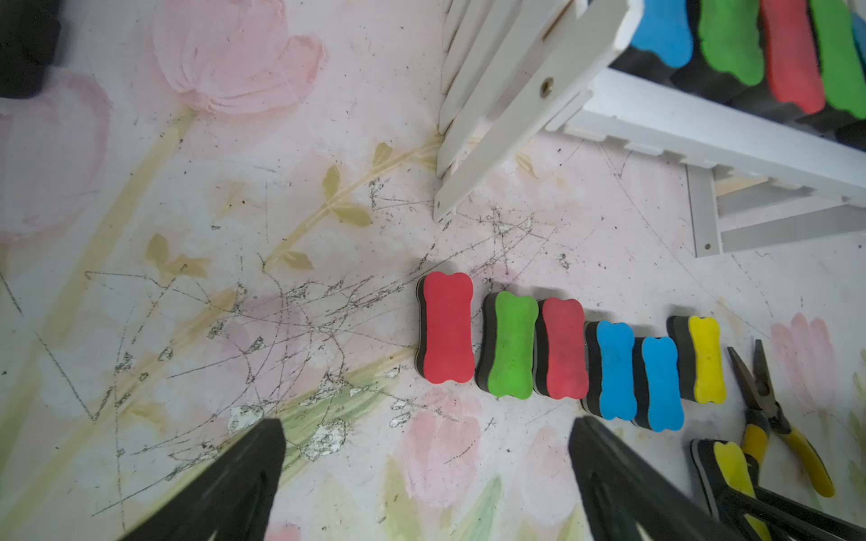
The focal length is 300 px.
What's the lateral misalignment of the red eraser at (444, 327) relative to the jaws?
12mm right
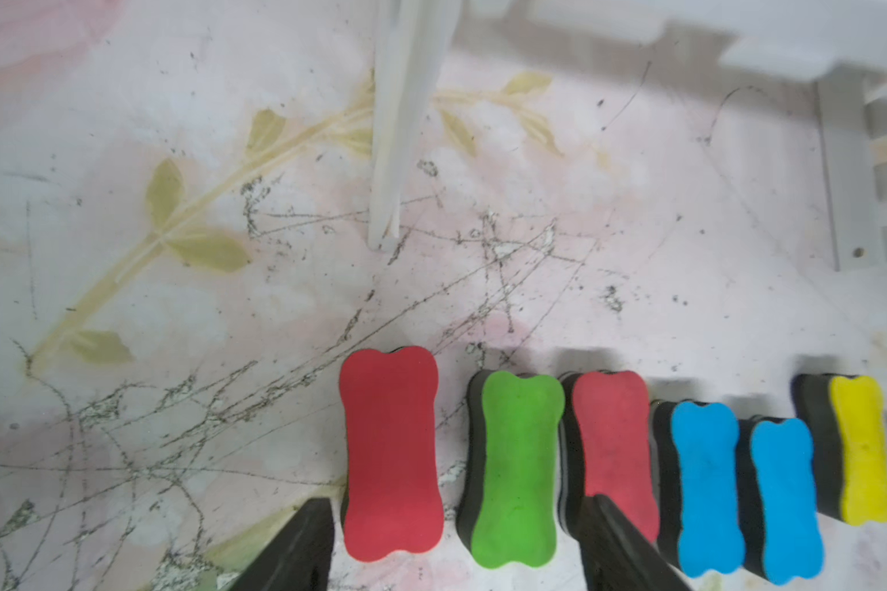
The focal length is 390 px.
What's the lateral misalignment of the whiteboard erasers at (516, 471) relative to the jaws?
24mm right
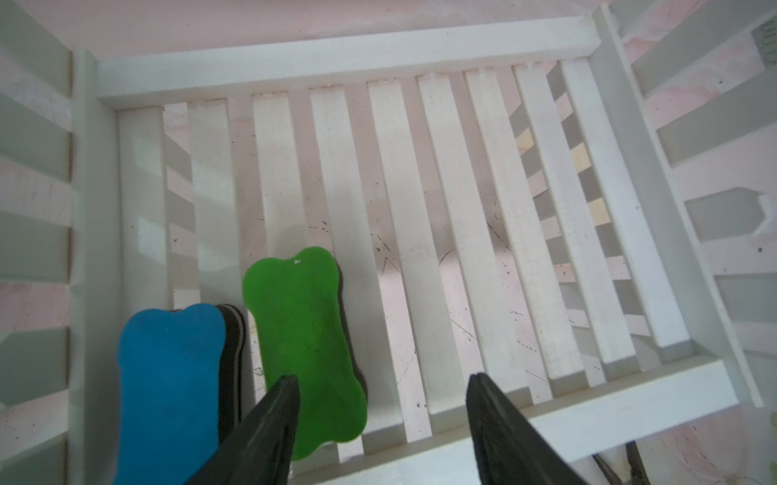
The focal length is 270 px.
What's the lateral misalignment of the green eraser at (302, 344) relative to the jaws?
31mm left
